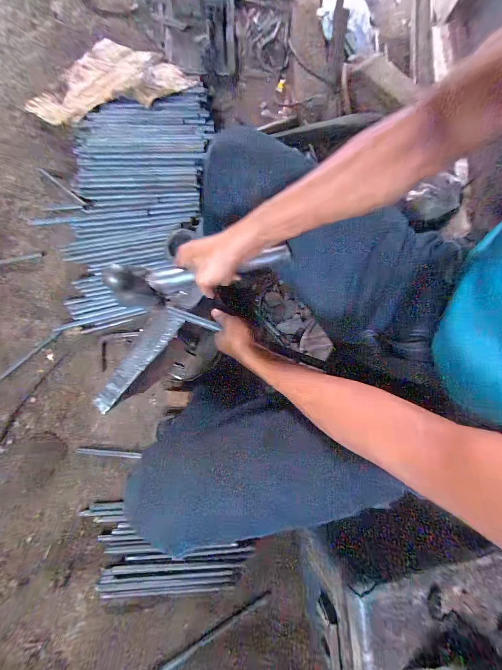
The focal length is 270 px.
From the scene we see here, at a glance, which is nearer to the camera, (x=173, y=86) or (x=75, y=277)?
(x=75, y=277)

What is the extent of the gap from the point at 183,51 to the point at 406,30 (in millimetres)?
1033

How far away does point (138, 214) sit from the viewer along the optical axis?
81.6 cm

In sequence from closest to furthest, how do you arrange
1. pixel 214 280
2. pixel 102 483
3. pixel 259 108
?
pixel 214 280 < pixel 102 483 < pixel 259 108

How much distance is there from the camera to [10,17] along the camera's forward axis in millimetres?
1029

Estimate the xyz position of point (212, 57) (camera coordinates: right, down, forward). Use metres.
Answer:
(-0.143, -1.036, 1.006)

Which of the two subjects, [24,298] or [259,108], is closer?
[24,298]

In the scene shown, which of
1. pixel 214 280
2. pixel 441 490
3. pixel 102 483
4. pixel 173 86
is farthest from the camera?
pixel 173 86

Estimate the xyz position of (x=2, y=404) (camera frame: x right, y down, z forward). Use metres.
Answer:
(-0.693, 0.193, 0.753)

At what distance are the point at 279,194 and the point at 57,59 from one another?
1.34 m

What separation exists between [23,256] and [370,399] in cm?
107.4

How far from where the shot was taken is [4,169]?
35.81 inches

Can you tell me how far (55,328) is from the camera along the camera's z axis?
814mm

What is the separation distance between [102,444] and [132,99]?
3.485ft

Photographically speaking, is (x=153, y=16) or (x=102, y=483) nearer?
(x=102, y=483)

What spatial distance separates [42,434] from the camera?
747 mm

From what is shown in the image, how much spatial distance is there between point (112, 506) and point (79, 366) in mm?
401

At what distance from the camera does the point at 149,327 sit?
0.49 m

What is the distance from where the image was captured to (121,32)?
106.5 cm

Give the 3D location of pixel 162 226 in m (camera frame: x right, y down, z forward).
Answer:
(-0.268, -0.329, 0.822)

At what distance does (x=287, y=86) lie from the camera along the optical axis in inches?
39.98

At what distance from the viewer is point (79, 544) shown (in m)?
0.71

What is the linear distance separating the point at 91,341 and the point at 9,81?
1071 millimetres
